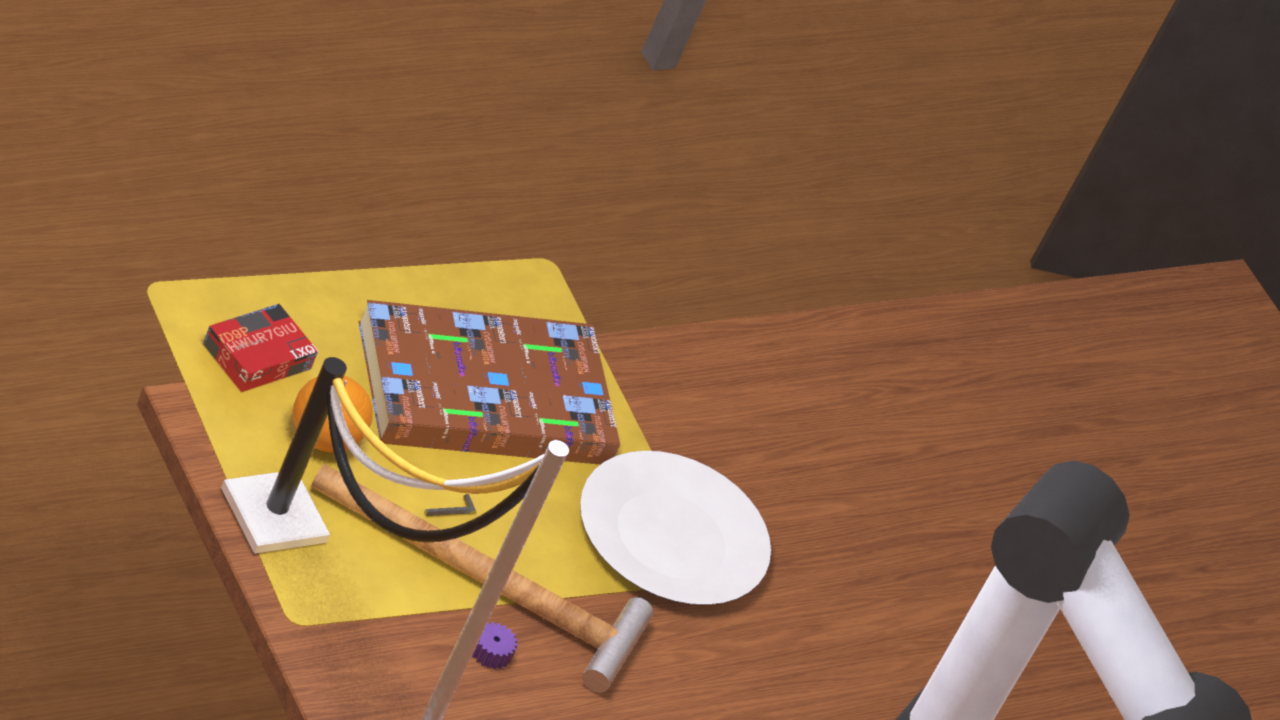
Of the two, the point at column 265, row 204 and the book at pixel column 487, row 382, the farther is the point at column 265, row 204.
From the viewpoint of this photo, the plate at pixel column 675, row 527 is 4.04 metres away.
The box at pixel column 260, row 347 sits 3.99 metres from the camera.
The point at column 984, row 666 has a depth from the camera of 3.67 metres.
